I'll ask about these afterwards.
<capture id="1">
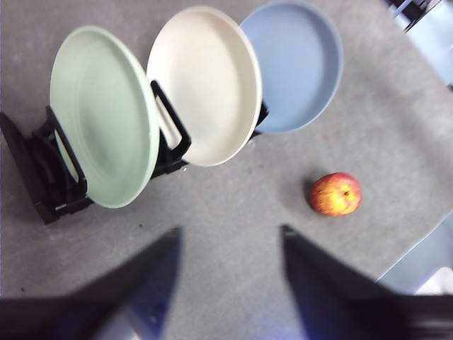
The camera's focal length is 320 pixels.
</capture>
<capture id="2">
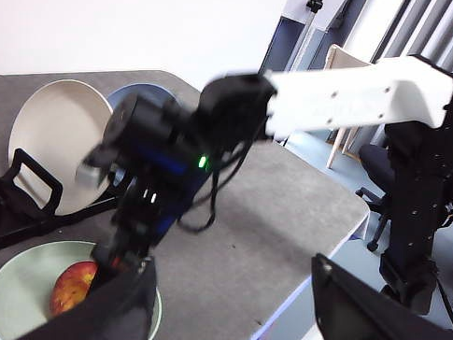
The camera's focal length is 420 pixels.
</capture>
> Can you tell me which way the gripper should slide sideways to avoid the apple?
right
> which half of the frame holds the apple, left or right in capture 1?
right
